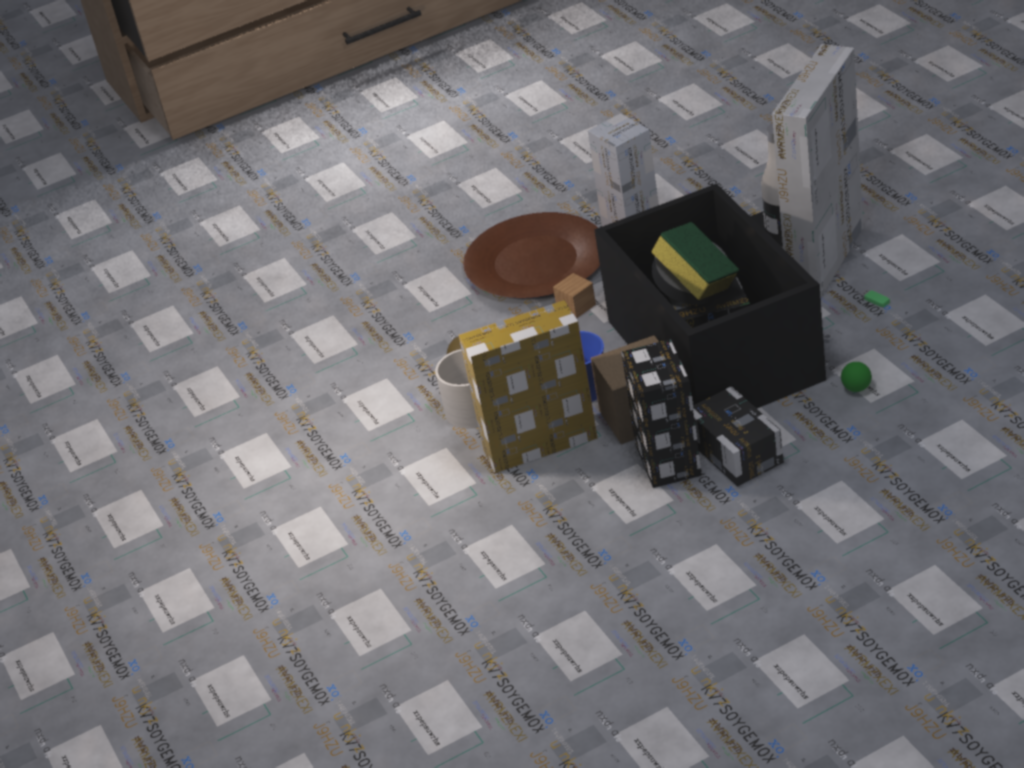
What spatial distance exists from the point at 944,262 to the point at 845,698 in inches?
34.20

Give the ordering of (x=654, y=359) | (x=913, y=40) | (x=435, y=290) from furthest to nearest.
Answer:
(x=913, y=40) → (x=435, y=290) → (x=654, y=359)

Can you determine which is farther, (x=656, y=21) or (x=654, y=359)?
(x=656, y=21)

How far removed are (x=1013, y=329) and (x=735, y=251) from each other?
0.413 m

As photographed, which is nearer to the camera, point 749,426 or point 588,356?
point 749,426

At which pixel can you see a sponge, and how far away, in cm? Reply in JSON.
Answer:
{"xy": [695, 261], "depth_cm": 278.2}

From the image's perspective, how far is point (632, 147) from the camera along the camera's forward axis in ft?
9.868

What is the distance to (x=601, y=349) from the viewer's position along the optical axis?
280.2 cm

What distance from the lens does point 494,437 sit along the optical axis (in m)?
2.717

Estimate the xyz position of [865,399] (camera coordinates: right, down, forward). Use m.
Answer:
(0.490, 0.022, 2.756)

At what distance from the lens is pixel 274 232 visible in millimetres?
3311

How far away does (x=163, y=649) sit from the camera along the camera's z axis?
258.7cm

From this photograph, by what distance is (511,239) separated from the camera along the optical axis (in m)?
3.177

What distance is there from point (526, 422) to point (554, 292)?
347 millimetres

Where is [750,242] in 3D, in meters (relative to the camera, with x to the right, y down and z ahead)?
(0.342, -0.203, 2.846)

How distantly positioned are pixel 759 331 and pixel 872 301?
0.967 ft

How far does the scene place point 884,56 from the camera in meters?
3.445

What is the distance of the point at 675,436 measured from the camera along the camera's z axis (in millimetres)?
2633

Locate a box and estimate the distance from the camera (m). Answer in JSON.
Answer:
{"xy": [820, 163], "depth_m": 2.833}
